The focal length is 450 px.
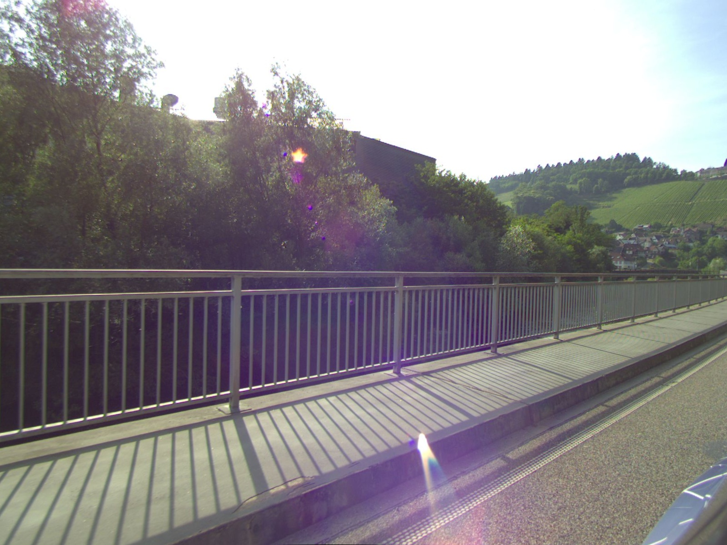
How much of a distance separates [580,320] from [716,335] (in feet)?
14.3

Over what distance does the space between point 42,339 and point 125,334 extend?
11.4ft

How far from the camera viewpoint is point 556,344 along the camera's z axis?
776cm

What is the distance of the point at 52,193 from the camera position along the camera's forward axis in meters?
16.4

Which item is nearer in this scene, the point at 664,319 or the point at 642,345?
the point at 642,345

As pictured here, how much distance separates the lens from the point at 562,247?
7222 cm

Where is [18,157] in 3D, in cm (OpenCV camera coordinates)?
(-1386, -444, 1725)

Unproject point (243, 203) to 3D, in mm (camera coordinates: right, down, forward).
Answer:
(-7091, -3917, 26258)

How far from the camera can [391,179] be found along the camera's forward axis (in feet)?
176

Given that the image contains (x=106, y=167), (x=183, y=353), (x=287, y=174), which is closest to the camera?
(x=106, y=167)

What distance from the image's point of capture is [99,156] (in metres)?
15.1

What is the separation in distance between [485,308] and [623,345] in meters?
2.99

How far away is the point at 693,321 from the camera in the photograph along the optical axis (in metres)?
12.2

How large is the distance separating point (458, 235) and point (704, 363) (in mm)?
31523

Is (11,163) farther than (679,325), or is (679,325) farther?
(11,163)

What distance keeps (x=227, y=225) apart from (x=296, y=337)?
943 centimetres

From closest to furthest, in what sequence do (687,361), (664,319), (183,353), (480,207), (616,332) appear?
(687,361), (616,332), (664,319), (183,353), (480,207)

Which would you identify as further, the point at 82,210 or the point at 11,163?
the point at 82,210

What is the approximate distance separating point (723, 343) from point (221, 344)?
19733 millimetres

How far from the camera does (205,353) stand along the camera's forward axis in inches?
878

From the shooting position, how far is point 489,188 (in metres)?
54.1

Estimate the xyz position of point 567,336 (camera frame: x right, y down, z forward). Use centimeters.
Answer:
(378, 115, 867)

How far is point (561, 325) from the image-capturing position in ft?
28.4
